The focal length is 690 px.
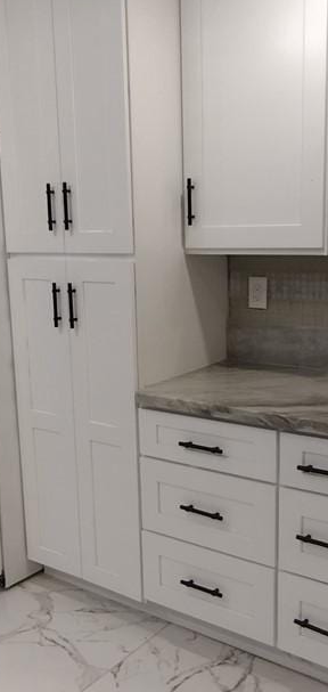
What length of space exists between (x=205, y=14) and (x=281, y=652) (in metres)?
2.09

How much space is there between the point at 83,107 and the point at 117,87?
15 cm

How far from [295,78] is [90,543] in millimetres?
1769

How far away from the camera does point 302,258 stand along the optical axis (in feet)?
8.49

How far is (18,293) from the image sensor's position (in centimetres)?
254

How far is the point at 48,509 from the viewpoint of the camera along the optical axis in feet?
8.86

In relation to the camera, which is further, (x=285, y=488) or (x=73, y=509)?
(x=73, y=509)

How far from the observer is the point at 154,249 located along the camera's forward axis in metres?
2.31

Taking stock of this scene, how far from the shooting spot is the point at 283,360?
8.84 feet

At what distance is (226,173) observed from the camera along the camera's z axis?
90.8 inches

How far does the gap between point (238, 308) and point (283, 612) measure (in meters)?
1.14

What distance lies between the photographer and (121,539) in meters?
2.49

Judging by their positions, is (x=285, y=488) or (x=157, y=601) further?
(x=157, y=601)

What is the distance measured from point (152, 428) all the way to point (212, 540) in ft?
1.35

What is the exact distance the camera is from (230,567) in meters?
2.26

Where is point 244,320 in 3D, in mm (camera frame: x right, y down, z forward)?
(317, -103, 2759)

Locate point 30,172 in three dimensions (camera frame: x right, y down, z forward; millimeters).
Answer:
(-477, -616, 2402)

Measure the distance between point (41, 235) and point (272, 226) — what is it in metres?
0.81

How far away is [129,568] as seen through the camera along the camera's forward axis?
2.50 meters

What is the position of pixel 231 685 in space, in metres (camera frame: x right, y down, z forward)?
(0.21, 1.05, 2.19)
